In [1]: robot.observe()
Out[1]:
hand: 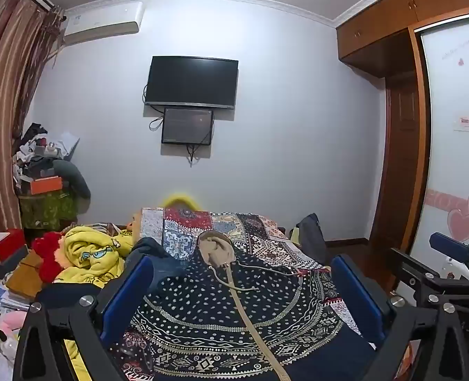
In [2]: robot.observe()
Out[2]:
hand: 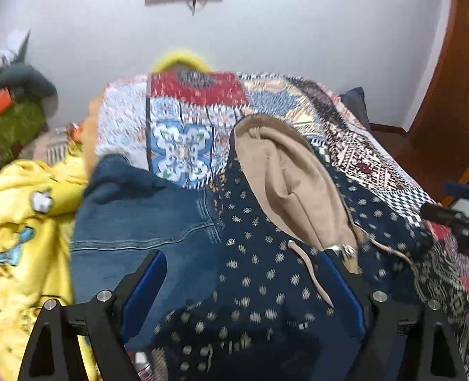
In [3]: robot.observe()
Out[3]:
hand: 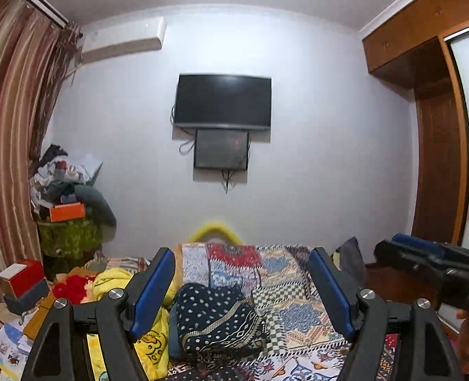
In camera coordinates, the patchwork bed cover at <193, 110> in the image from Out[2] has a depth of 0.43 m.
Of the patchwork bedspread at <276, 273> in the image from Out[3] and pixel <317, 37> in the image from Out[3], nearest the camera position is the patchwork bedspread at <276, 273> in the image from Out[3].
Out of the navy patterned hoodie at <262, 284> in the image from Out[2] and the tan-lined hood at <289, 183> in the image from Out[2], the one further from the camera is the tan-lined hood.
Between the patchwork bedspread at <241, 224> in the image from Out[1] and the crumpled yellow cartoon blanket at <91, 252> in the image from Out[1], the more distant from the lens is the patchwork bedspread.
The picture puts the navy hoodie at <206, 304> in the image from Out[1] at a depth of 0.48 m.
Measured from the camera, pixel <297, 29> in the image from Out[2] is 0.95 m away.
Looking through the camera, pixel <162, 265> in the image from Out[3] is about 0.10 m away.
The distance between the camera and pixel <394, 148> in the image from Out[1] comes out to 1.77 m.
